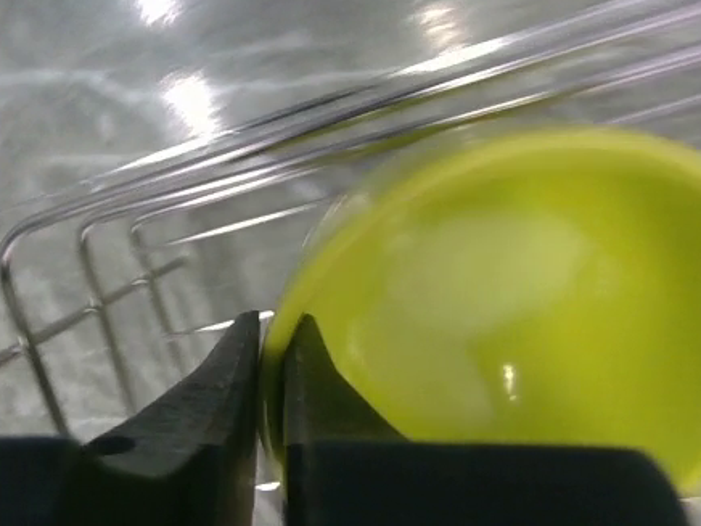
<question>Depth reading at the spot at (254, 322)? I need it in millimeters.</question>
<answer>134 mm.</answer>
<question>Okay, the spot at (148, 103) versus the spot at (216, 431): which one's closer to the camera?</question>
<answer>The spot at (216, 431).</answer>
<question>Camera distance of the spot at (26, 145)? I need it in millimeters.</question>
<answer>220 mm.</answer>
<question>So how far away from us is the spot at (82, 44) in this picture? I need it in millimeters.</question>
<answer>209 mm.</answer>
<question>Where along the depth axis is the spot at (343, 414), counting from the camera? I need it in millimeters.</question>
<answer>87 mm.</answer>
